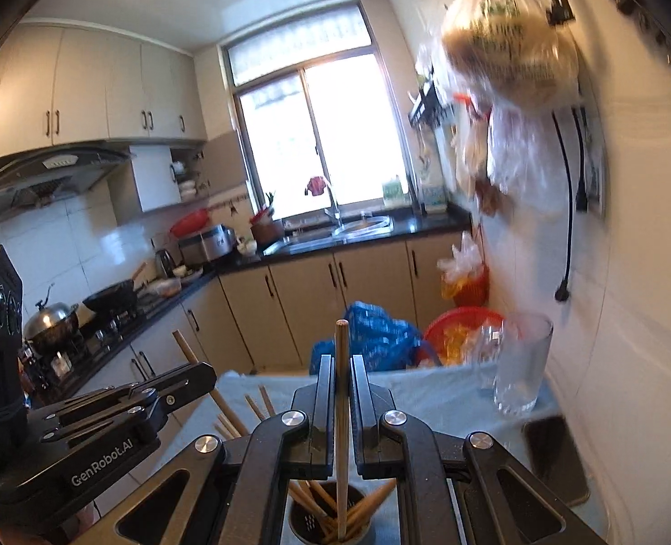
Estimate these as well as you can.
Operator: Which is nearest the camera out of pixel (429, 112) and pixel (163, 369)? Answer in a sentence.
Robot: That would be pixel (163, 369).
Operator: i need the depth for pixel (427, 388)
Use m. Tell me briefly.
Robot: Estimated at 0.45m.
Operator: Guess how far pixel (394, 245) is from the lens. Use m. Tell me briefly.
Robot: About 1.33m.
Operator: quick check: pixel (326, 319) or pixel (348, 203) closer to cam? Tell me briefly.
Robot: pixel (326, 319)
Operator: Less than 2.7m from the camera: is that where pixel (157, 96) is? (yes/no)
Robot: Yes
